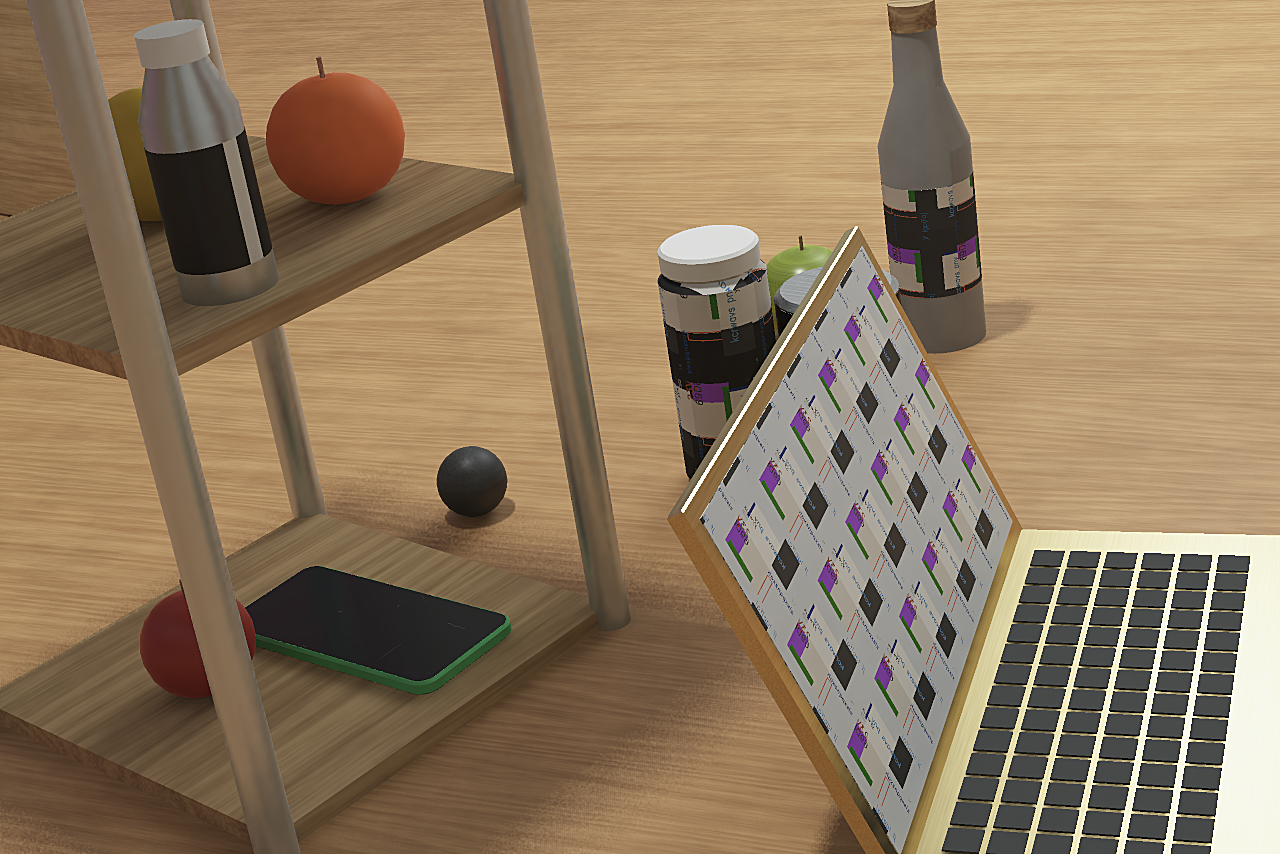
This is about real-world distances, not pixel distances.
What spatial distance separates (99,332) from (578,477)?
0.28m

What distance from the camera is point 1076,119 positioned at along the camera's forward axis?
5.971 ft

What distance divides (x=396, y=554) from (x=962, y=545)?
1.134ft

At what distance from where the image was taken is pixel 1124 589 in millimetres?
1091

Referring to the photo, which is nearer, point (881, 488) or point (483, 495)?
point (881, 488)

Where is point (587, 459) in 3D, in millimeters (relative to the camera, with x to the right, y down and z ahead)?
(-27, 17, 1111)

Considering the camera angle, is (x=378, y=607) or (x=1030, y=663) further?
(x=378, y=607)

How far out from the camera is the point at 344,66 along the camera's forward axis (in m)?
2.34

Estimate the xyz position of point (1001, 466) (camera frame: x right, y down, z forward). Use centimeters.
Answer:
(21.3, 2.3, 126.2)

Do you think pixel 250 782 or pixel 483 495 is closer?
pixel 250 782

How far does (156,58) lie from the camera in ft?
3.00

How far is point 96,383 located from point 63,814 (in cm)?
58.3

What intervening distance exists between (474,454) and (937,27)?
3.391 feet

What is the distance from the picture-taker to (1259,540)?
1.12 m

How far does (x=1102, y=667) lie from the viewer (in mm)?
1031

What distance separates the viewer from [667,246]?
124.3cm

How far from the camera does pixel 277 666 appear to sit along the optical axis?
1.15m
